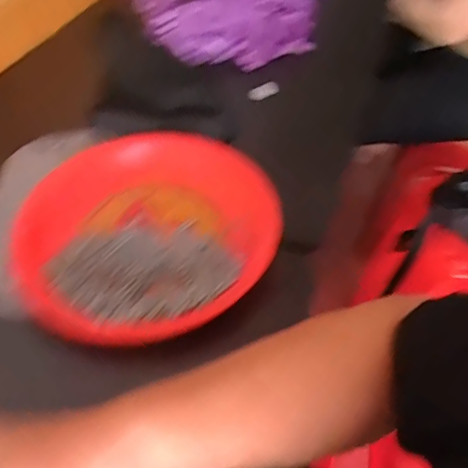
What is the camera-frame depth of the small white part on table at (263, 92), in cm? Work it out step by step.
Opposite edges: (248, 98), (278, 85)
True size across the view ≈ 4.2 cm
Size in pixels = √((278 − 248)² + (98 − 85)²) = 33 px
Focal length ≈ 500 px
Depth = focal length × true size ÷ size in pixels = 500 × 4.2 ÷ 33 = 63.6 cm
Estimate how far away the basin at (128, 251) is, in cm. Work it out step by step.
Opposite edges: (10, 235), (282, 235)
True size across the view ≈ 23.9 cm
Size in pixels = 282 − 10 = 272 px
Depth = focal length × true size ÷ size in pixels = 500 × 23.9 ÷ 272 = 43.9 cm
